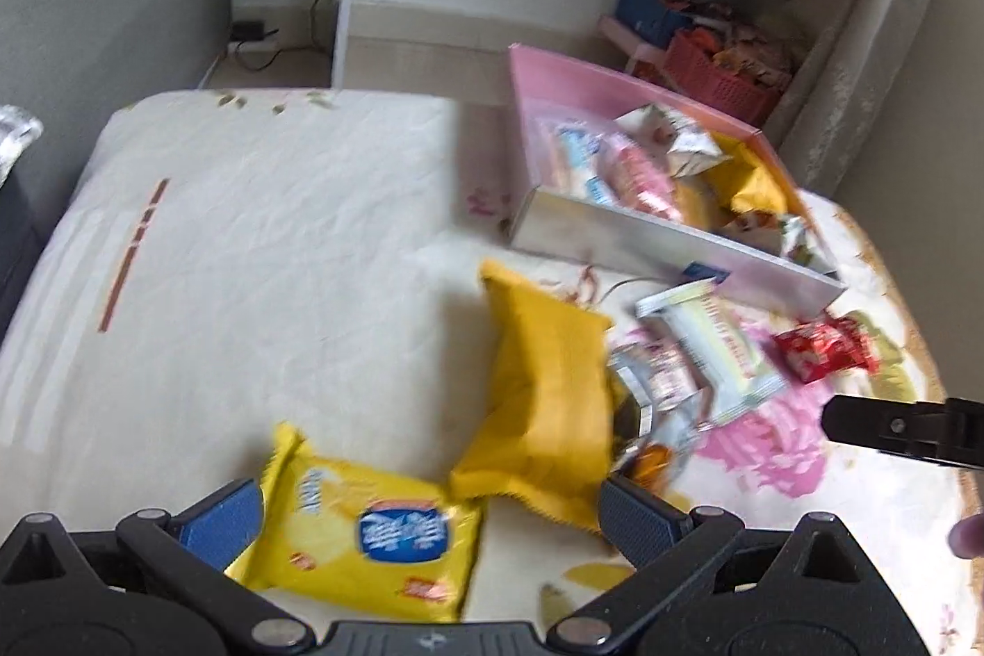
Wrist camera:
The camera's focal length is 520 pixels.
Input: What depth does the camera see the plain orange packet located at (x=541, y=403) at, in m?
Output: approximately 0.193 metres
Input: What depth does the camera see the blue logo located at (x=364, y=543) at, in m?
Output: approximately 0.173 metres
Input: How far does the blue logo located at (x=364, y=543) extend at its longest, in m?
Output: approximately 0.033 metres
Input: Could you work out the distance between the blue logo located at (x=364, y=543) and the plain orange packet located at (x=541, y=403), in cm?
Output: approximately 8.3 centimetres
